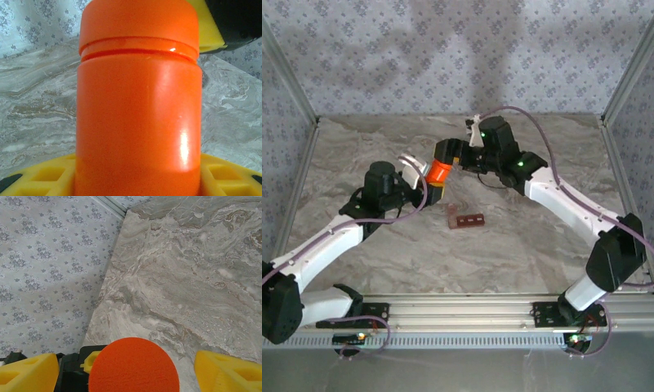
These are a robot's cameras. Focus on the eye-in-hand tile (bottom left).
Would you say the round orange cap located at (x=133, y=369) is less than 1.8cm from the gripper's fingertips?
yes
